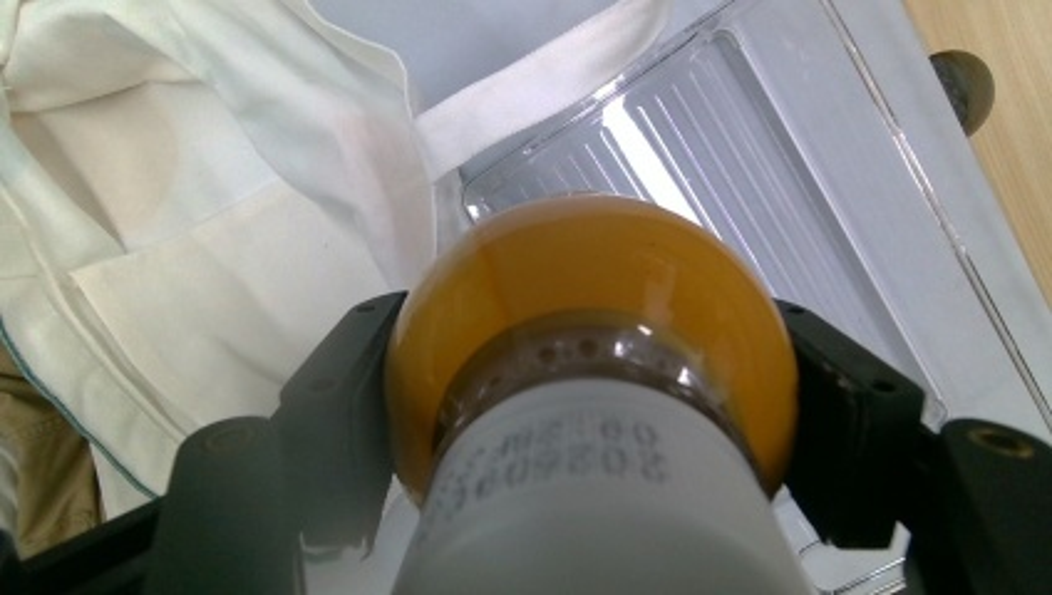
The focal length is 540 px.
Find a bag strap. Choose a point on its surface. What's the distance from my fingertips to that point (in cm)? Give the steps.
Where the fingertips would meet: at (567, 328), depth ≈ 11.2 cm
Bag strap: at (519, 95), depth ≈ 19.6 cm
Ahead = object depth − fingertip depth = 19.6 − 11.2 = 8.4 cm
Right of the fingertips ≈ -1.1 cm
Down from the fingertips ≈ -8.0 cm
Straight-line distance = √(ahead² + right² + down²) = √(8.4² + (-1.1)² + (-8.0)²) = 11.7 cm
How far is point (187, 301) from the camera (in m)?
0.30
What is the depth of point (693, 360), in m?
0.07
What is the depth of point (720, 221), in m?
0.29
